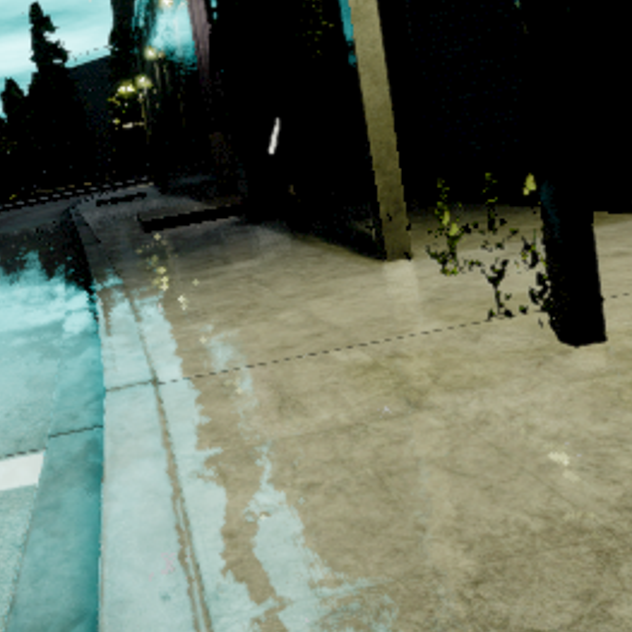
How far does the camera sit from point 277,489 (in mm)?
3158

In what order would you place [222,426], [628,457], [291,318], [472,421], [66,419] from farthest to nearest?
[291,318] → [66,419] → [222,426] → [472,421] → [628,457]

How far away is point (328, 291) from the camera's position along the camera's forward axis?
6.70 metres

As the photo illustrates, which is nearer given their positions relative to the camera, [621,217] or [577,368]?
[577,368]

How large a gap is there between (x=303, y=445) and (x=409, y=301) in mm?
2602

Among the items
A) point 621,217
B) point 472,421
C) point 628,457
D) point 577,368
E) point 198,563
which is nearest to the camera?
point 198,563

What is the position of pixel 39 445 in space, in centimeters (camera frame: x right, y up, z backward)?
(-173, -81, -464)

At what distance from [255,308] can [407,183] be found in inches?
316

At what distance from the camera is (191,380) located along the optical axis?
4.71 meters

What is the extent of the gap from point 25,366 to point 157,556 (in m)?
4.47

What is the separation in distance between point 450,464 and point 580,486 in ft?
1.52

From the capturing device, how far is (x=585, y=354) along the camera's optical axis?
4.34m

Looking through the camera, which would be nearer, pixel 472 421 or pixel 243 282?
pixel 472 421

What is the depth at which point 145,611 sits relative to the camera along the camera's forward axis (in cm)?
237

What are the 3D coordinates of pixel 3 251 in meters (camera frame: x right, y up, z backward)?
(-8.13, 1.68, -18.78)

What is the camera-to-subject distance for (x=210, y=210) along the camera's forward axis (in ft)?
48.8

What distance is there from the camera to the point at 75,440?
176 inches

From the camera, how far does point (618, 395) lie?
148 inches

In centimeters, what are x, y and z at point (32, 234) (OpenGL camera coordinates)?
(-907, 261, -2319)

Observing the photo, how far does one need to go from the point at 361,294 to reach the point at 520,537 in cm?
386

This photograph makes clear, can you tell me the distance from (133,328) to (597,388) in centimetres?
362

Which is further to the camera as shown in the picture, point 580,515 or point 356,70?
point 356,70

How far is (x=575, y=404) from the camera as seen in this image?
3695mm
